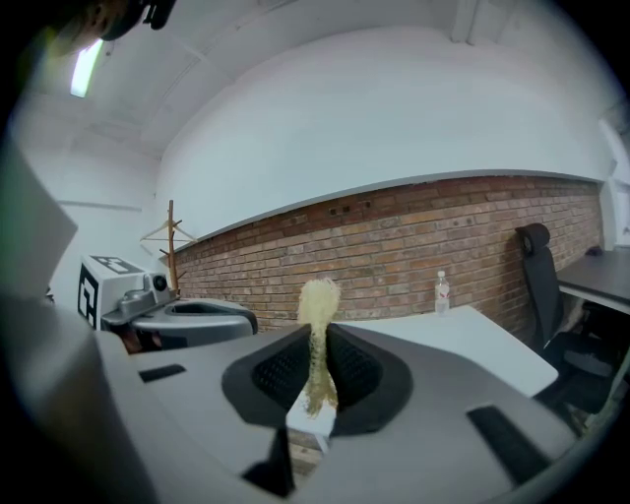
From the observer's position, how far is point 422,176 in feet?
1.791

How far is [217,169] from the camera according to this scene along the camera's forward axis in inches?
35.88

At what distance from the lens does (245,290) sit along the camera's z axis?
3.378 feet

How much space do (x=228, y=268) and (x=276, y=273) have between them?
47.3cm

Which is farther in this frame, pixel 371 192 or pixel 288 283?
pixel 288 283

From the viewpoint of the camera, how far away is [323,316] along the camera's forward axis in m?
0.100

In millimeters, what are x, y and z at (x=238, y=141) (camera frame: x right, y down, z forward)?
(-578, -786, 837)

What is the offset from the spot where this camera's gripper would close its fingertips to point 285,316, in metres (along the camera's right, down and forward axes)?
(-0.218, 0.379, 0.819)

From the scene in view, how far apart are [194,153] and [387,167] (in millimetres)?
1710

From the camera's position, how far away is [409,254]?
69.2 centimetres

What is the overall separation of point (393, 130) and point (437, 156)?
0.786 feet

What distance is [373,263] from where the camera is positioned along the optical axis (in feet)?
2.461

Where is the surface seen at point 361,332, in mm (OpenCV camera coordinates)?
(27, 53, 88)

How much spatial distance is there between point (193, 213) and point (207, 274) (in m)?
0.567

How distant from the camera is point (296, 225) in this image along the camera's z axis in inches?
34.59

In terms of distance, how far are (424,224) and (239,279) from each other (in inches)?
49.56

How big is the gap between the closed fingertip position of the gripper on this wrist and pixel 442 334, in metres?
0.695

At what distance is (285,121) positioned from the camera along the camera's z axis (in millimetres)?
717

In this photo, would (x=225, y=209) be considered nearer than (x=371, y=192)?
No

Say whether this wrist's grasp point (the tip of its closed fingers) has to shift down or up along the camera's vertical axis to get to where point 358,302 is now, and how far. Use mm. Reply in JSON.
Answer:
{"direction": "down", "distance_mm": 229}

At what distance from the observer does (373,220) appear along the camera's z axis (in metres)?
0.742

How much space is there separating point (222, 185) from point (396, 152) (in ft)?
3.544

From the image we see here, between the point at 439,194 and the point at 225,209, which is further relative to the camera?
the point at 225,209

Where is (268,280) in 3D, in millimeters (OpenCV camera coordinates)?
(-348, 193, 958)

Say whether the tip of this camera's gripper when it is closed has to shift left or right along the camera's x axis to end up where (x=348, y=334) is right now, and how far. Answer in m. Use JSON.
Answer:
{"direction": "right", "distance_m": 0.026}
